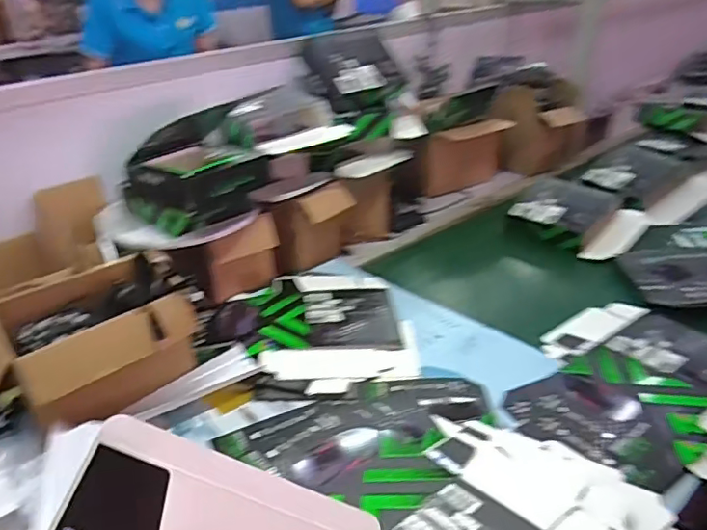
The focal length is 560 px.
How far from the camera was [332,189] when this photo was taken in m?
1.147

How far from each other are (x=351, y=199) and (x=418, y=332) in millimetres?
353

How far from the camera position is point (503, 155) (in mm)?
1625

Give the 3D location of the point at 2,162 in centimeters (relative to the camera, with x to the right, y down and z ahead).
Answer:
(-62.6, -18.1, 99.4)

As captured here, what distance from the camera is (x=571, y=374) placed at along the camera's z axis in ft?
2.822

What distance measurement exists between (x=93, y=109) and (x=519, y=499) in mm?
958

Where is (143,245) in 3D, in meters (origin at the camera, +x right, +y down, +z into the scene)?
(-0.355, -0.031, 0.939)

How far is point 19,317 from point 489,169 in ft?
4.141

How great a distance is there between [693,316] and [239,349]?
0.803 meters

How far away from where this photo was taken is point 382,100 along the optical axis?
1.271 m

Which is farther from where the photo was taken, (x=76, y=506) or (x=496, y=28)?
(x=496, y=28)

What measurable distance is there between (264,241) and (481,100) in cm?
75.6

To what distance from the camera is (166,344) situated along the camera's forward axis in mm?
744

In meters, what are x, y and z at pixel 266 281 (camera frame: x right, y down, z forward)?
(-0.172, 0.036, 1.103)

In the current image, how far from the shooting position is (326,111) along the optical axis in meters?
1.165

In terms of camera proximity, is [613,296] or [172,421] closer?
[172,421]

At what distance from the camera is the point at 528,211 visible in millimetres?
1301

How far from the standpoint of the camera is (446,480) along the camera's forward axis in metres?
0.593

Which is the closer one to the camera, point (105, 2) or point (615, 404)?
point (615, 404)

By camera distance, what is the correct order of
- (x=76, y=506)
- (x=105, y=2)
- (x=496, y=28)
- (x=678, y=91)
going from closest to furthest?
(x=76, y=506)
(x=496, y=28)
(x=105, y=2)
(x=678, y=91)

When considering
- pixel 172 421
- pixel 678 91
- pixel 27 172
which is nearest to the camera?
pixel 172 421

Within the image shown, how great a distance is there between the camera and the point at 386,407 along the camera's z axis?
72.7cm

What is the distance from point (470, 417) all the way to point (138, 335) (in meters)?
0.447
